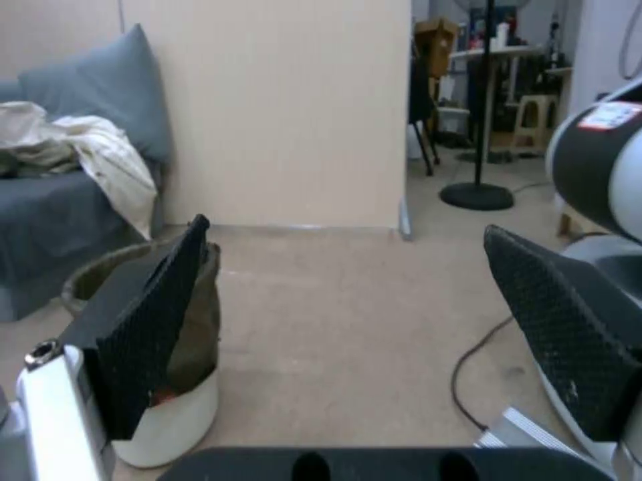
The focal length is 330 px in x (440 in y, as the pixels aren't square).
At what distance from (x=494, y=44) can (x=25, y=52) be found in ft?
10.403

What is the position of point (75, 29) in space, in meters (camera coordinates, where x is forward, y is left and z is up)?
(1.478, 1.124, 0.717)

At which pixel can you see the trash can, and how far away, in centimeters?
(190,395), 58.0 centimeters

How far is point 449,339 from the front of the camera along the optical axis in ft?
2.717

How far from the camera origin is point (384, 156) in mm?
1451

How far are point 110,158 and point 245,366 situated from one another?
2.982ft

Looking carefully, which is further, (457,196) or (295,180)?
(457,196)

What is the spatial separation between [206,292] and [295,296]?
0.490 metres

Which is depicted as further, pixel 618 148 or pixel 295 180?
pixel 295 180

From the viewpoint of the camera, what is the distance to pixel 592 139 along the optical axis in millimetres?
466

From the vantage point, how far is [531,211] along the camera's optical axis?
168.0 centimetres

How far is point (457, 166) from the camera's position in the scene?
8.891 ft

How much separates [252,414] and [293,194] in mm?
979

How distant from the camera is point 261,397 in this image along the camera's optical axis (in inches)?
26.98

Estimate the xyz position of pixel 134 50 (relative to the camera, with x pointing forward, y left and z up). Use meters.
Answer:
(1.353, 0.785, 0.591)

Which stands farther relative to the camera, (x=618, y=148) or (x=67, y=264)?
(x=67, y=264)

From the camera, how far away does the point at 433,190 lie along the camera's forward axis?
2066 millimetres

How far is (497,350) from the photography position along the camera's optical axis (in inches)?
30.62
